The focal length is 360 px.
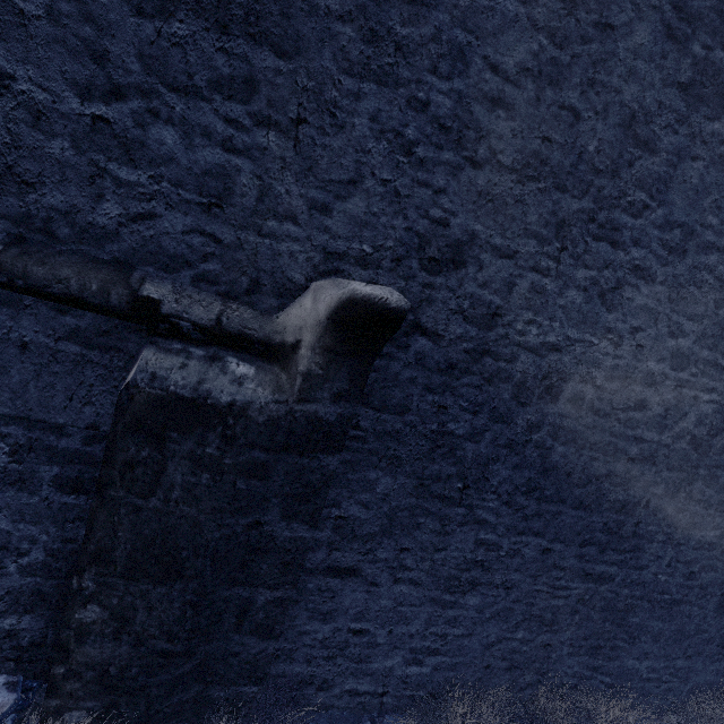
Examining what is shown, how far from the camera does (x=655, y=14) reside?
7.66 feet

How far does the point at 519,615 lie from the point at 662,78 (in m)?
4.29

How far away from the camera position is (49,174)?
5.73ft

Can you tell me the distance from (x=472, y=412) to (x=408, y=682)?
241 cm

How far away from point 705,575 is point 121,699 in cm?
521

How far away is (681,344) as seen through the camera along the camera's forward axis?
117 inches

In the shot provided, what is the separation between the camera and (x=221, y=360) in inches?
80.0

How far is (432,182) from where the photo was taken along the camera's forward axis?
2.22m

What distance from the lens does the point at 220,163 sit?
1938 mm

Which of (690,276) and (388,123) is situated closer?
(388,123)

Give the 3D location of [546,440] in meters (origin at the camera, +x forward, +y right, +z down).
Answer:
(2.88, 1.47, 0.63)

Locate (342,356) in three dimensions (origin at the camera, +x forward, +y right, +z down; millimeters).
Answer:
(2045, -112, -29)

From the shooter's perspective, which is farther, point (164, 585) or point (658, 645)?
point (658, 645)

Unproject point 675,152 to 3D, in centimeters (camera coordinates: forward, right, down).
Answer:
(258, 224, -150)

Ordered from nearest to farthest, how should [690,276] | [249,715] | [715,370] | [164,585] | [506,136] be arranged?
1. [164,585]
2. [506,136]
3. [249,715]
4. [690,276]
5. [715,370]

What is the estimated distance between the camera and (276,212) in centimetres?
205

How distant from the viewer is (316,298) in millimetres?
2049

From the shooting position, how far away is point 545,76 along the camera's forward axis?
2.25 metres

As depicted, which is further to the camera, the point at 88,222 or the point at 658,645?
the point at 658,645

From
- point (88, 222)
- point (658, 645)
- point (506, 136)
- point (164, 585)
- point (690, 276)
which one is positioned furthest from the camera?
point (658, 645)

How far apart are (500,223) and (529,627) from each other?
3490mm

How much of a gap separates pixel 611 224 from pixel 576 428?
1.55m

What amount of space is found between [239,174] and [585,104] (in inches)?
88.5
